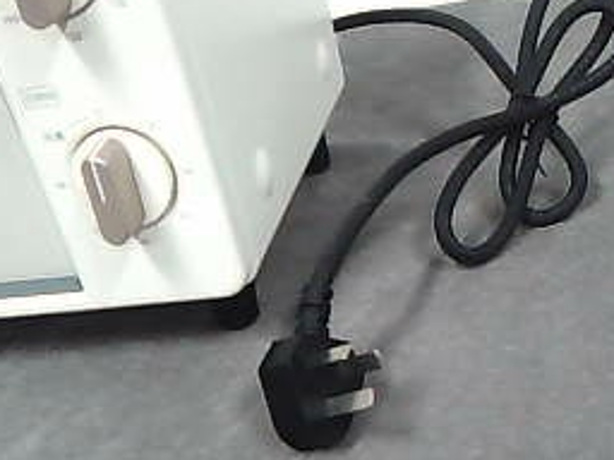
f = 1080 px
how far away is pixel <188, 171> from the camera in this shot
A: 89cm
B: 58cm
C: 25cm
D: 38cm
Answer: D
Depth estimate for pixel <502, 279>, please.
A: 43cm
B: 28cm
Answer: A
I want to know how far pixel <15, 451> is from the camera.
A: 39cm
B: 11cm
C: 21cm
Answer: A
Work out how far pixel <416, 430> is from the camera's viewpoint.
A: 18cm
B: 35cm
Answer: B
